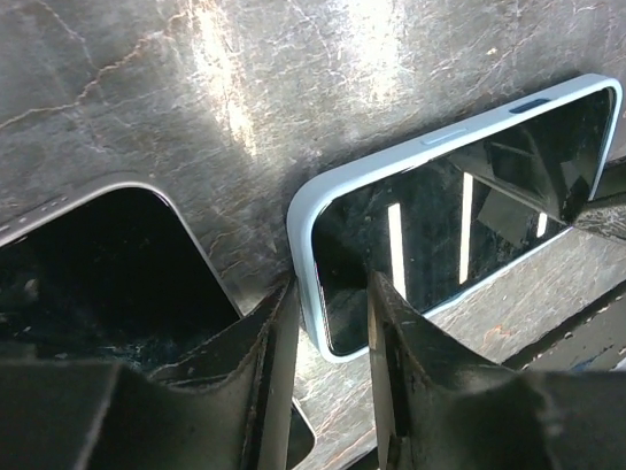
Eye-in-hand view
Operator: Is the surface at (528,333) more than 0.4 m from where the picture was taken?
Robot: no
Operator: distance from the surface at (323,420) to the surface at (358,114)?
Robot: roughly 0.140 m
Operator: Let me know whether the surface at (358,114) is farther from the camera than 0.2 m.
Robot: no
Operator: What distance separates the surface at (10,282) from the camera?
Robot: roughly 0.101 m
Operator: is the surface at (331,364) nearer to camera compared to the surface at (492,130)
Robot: no
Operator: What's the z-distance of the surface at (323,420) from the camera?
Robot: roughly 0.204 m
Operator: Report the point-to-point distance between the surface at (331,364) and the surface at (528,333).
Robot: roughly 0.158 m
